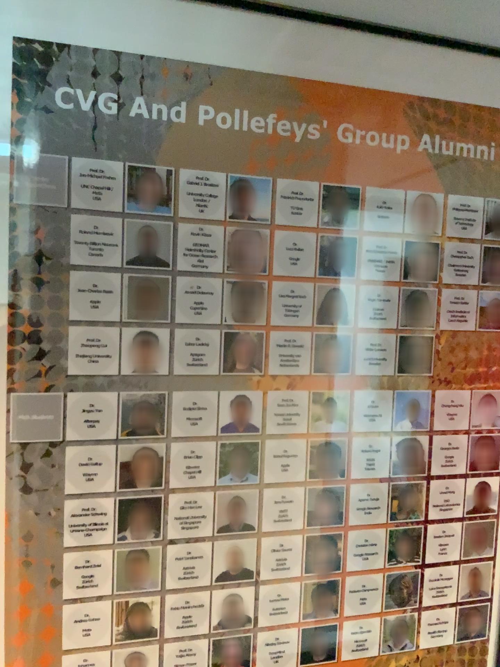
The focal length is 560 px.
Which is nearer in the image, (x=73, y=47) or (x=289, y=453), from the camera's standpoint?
(x=73, y=47)

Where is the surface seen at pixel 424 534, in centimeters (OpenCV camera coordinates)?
(31, 37, 98)

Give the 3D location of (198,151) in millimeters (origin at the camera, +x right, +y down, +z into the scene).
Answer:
(-77, -263, 839)

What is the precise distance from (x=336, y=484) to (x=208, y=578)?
10.0 inches

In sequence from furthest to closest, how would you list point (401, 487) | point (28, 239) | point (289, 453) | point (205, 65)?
point (401, 487) > point (289, 453) > point (205, 65) > point (28, 239)

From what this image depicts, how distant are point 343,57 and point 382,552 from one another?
0.83 meters

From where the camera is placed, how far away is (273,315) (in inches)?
35.0

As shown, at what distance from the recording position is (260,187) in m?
0.87

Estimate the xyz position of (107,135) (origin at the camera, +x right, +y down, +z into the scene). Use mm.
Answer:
(-204, -274, 802)

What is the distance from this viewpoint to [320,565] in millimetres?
938

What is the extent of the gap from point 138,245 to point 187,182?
0.12 m

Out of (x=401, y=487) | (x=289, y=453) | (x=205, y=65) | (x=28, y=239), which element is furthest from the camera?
(x=401, y=487)

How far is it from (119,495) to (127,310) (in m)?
0.28

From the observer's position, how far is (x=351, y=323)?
92 centimetres

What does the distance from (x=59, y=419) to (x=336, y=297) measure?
47 cm

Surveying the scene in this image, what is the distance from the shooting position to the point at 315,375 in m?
0.91

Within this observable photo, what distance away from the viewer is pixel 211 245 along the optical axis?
85cm

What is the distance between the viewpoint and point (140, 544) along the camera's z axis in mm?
855

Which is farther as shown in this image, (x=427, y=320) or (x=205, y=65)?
(x=427, y=320)

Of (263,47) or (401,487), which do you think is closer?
(263,47)

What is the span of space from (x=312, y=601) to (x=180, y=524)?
0.90 ft

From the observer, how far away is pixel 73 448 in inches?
32.2

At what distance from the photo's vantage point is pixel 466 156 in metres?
0.96
